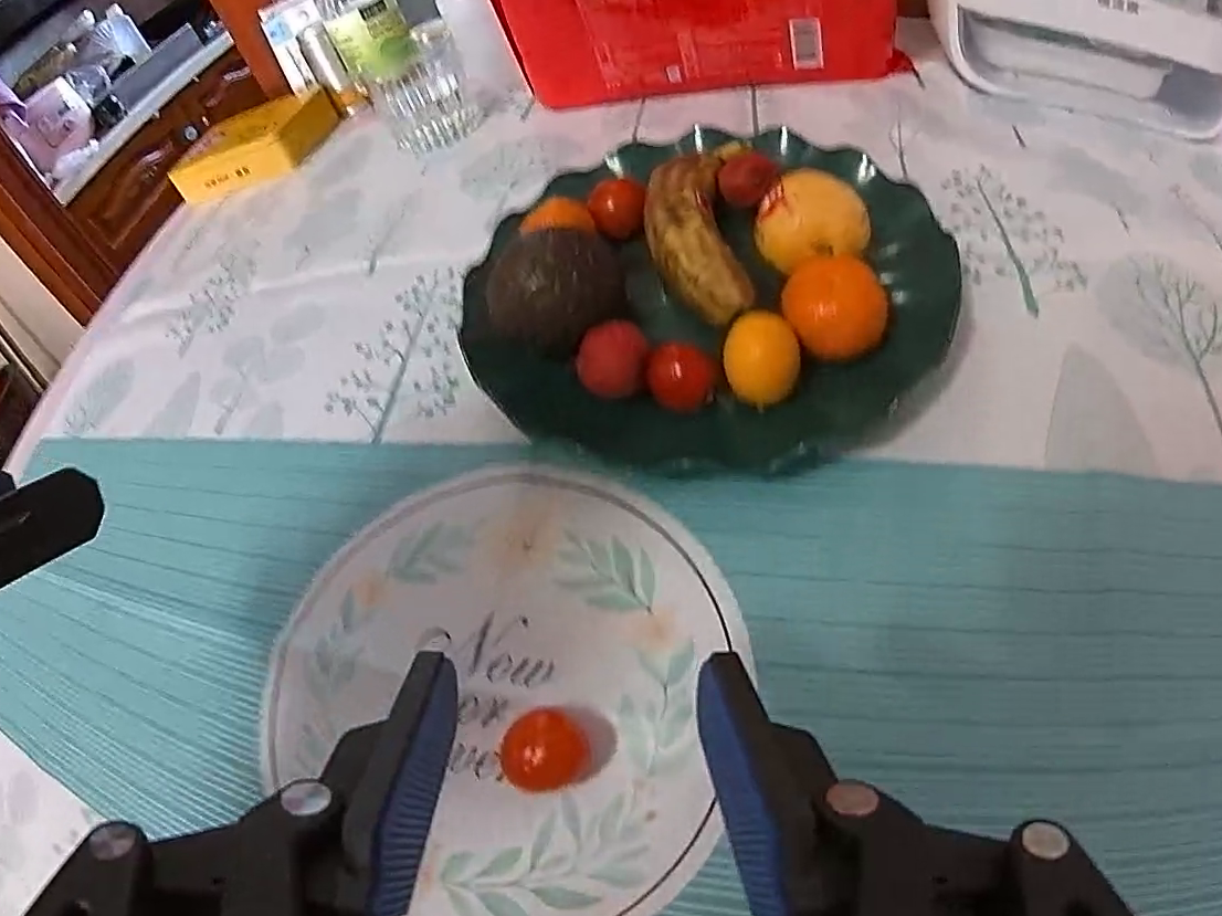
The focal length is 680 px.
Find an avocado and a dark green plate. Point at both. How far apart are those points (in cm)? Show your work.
Avocado: pixel (555, 283), depth: about 27.3 cm
Dark green plate: pixel (933, 286), depth: about 25.8 cm
Gap across the image: about 16.6 cm
Depth gap = 27.3 - 25.8 = 1.5 cm
Straight-line distance = sqrt(gap across the image^2 + depth gap^2) = sqrt(16.6^2 + 1.5^2) = 16.7 cm
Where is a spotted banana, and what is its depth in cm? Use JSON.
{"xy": [689, 246], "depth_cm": 28.4}
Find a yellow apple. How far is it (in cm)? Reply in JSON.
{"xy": [811, 213], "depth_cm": 26.2}
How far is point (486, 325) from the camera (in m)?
0.311
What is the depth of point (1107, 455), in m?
0.217
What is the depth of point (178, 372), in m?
0.429
